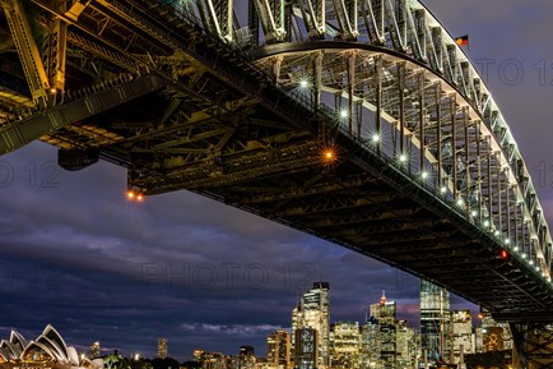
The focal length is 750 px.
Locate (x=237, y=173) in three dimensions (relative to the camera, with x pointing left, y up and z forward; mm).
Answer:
(1907, 561, 36704)

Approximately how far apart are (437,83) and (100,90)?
151 feet

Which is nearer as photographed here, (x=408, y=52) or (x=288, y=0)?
(x=288, y=0)

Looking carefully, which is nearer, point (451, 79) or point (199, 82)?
point (199, 82)

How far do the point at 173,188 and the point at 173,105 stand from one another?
8712 mm

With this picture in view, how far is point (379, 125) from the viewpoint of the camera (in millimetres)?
46644

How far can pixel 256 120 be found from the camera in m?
31.9

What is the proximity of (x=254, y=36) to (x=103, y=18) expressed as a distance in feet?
56.8

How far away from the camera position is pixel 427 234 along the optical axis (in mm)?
57193

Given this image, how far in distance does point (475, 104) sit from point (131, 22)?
200 feet

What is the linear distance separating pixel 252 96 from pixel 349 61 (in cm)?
1759

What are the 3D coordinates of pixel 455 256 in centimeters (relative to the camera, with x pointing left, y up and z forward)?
(-1600, -638, 6692)

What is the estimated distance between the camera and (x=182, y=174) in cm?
3770

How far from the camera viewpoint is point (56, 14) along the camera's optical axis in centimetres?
1993

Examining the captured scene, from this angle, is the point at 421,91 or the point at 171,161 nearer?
the point at 171,161

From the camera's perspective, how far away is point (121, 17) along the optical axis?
862 inches

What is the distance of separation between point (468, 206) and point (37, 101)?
59.2 metres

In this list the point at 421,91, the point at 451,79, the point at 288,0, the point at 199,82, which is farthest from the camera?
the point at 451,79

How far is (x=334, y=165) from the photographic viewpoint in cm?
3763

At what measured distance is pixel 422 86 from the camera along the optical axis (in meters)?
58.0

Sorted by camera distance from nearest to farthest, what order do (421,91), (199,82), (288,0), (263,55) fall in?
(199,82), (263,55), (288,0), (421,91)

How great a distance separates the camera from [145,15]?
73.5 feet

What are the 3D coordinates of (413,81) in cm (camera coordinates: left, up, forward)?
(-1153, 868, 6346)
